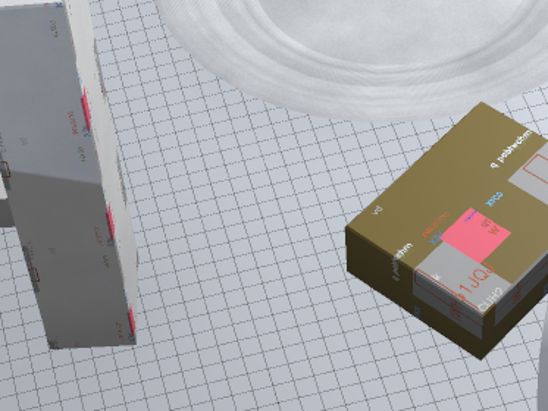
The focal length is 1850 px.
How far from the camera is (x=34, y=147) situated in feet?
2.068

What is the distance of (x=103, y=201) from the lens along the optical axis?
0.654 m

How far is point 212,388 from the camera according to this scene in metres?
0.711

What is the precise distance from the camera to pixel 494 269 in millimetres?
700

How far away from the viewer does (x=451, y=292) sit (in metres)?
0.695

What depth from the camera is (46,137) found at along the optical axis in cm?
62.6

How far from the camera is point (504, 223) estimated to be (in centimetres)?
71.3

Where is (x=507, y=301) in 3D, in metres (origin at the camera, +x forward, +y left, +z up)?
(0.699, -0.087, -0.036)

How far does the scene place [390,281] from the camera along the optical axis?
2.364 ft

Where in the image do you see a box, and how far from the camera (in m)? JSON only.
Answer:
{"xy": [50, 124], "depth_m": 0.621}
